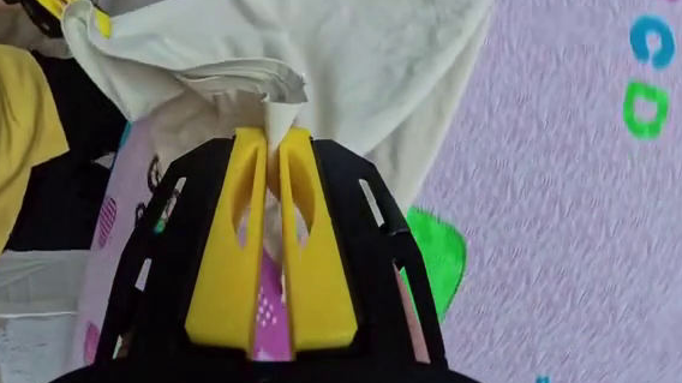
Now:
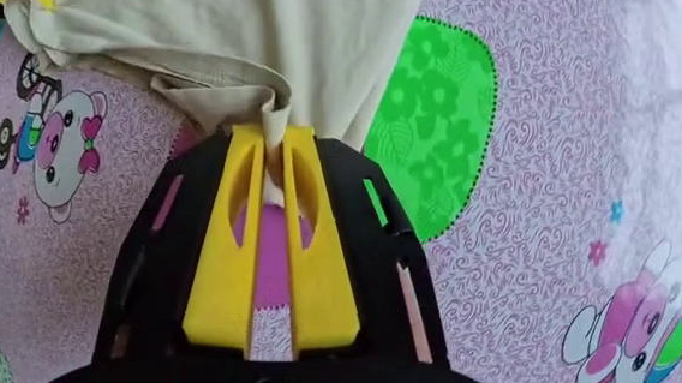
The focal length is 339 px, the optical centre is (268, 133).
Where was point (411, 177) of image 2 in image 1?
hidden
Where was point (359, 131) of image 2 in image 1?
hidden
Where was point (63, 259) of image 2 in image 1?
hidden
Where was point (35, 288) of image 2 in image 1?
hidden
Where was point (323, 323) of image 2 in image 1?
on the gripper
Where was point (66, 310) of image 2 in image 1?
hidden
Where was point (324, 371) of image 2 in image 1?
on the gripper
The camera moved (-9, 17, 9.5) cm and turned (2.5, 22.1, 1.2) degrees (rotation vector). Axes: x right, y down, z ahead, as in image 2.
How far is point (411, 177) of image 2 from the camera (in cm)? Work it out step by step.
In image 1: hidden, so can't triangulate
Estimated depth ≈ 20.7 cm
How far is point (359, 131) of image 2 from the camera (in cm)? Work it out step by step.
In image 1: hidden, so can't triangulate
Estimated depth ≈ 21.1 cm
